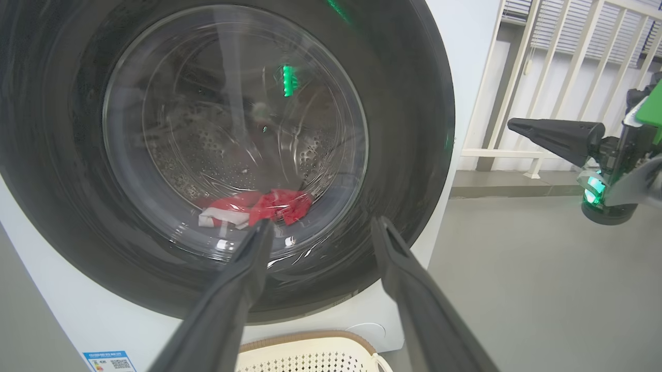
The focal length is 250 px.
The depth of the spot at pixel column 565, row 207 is fifty-four inches.
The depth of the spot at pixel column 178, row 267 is thirteen inches.
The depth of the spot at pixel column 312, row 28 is nine inches.
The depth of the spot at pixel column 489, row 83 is fifty-seven inches.
